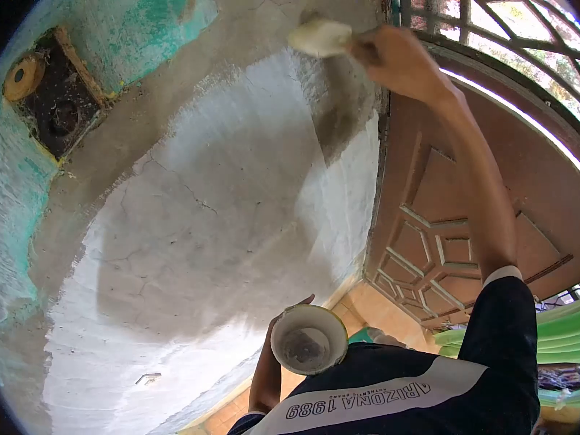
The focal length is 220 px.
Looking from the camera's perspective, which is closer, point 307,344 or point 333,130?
point 333,130

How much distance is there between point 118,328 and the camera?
29.9cm

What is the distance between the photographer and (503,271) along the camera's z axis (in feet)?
0.60

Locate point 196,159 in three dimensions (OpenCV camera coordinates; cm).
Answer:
(-13.2, -8.3, 28.9)

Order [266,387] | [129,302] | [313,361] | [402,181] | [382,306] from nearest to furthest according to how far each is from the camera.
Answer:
[129,302] → [266,387] → [313,361] → [402,181] → [382,306]

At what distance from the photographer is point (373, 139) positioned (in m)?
0.62

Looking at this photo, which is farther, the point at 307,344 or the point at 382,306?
the point at 382,306

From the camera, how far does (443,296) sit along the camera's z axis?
1.01 meters

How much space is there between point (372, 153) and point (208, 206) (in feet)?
1.77

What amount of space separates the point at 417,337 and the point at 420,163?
176.7 centimetres

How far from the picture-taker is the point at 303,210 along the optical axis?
0.57 metres

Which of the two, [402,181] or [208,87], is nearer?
[208,87]

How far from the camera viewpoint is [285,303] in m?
0.88

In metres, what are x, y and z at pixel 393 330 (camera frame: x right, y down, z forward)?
(0.929, 1.020, 1.678)

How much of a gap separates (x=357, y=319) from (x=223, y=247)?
1709 mm

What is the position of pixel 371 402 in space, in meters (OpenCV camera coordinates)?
(0.098, 0.225, 0.188)

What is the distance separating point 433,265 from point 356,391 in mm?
894

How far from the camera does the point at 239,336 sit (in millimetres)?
745

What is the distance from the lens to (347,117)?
18.79 inches

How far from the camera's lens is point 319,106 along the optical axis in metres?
0.40

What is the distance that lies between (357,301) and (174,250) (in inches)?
73.65

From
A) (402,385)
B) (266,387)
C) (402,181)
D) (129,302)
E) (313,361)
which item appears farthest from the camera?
(402,181)

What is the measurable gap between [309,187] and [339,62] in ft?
0.98
